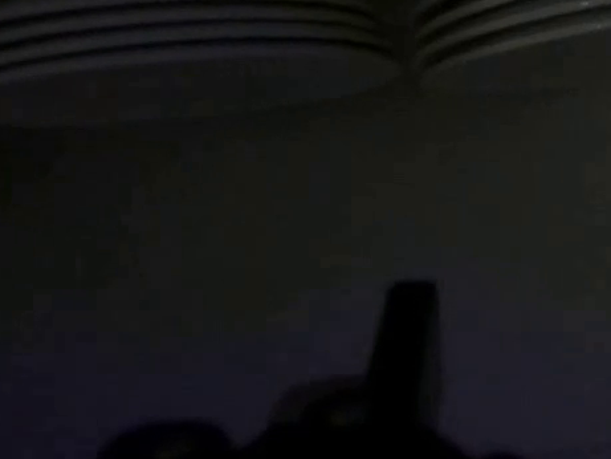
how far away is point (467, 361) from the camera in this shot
around 606 millimeters
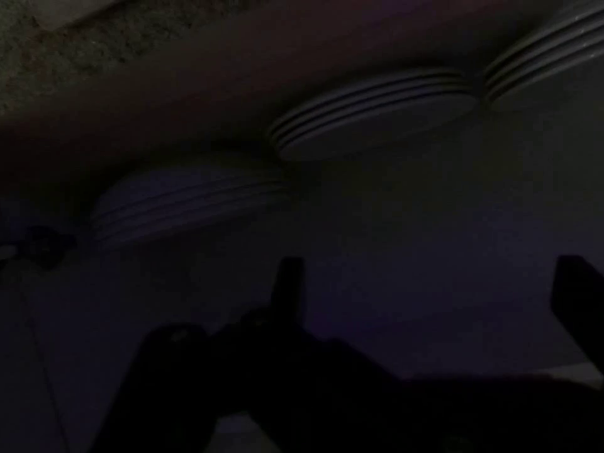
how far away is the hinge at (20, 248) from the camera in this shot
around 491 millimeters
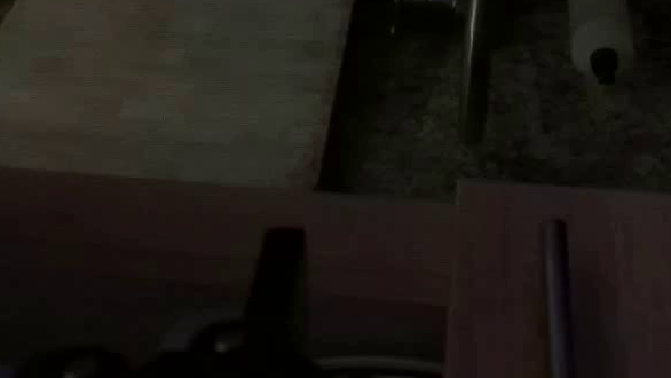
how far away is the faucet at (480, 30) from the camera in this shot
around 725 millimeters
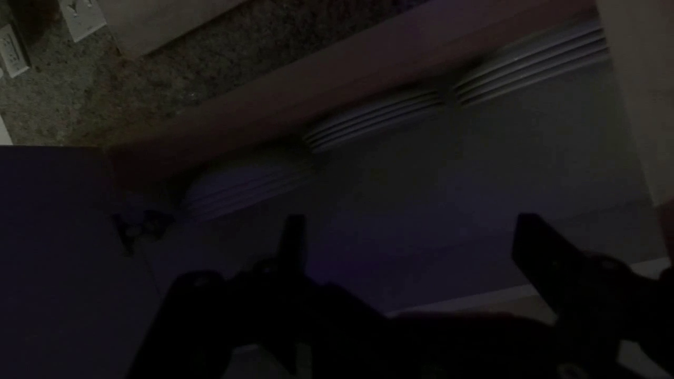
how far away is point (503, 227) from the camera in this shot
around 675 millimeters
